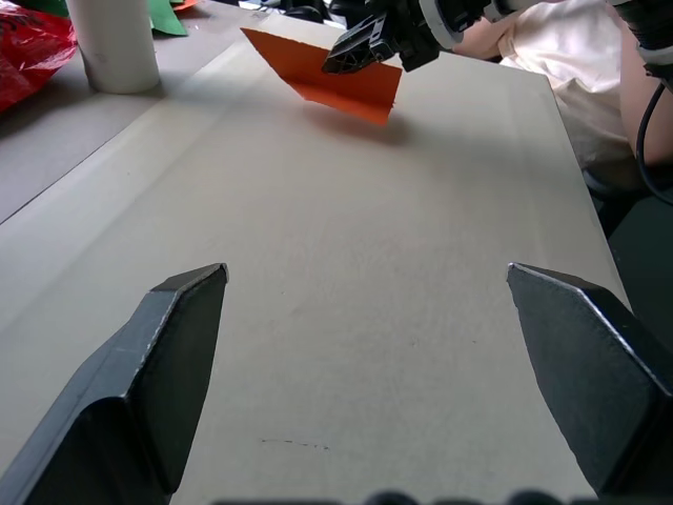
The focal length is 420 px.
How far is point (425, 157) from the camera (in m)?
0.369
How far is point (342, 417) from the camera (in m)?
0.193
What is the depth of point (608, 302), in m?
0.071
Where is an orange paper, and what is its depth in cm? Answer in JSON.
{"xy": [363, 94], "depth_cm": 37.9}
